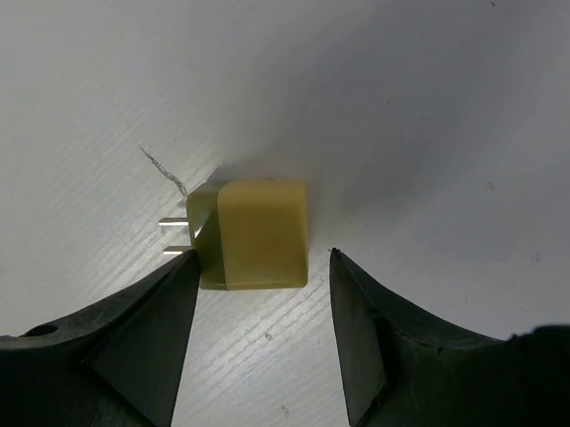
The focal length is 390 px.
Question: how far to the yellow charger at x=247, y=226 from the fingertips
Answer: 0.017 meters.

